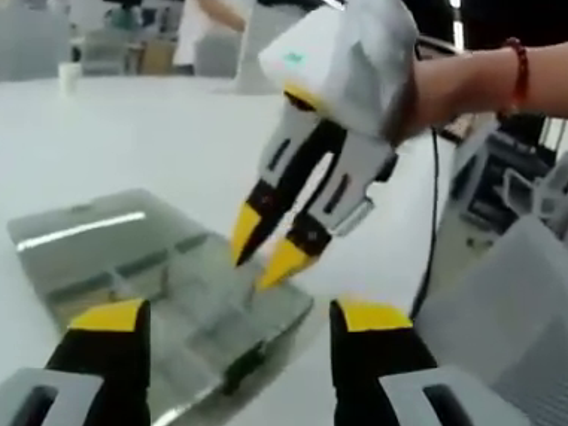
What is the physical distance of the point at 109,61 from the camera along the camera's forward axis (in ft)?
7.857

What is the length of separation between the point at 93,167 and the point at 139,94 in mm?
540

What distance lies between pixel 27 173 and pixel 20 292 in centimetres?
23.1

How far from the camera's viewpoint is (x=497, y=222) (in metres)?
2.380

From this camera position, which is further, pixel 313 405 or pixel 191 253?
pixel 191 253

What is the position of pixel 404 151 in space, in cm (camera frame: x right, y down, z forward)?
(41.1, -19.4, 100.0)

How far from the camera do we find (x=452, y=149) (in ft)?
4.439

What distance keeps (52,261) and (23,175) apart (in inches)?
8.74

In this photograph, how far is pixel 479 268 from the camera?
282 millimetres

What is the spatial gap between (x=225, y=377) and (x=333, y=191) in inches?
5.16

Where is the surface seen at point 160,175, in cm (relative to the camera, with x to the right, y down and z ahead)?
(-18.3, -5.4, 44.2)

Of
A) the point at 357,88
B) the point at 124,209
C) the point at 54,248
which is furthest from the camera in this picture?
the point at 124,209

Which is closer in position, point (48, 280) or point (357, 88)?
point (357, 88)

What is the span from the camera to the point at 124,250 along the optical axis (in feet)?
0.853

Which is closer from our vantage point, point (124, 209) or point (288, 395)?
point (288, 395)

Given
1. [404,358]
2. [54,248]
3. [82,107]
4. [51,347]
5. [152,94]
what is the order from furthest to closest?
1. [152,94]
2. [82,107]
3. [54,248]
4. [51,347]
5. [404,358]

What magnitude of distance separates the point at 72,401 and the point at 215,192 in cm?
40.1

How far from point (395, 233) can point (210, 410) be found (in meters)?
0.384

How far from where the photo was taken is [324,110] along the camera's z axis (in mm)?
157

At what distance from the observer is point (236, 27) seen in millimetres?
1381

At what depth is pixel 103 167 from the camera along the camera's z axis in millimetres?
414

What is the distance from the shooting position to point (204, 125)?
701mm

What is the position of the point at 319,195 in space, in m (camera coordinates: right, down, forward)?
(0.023, -0.011, 0.203)
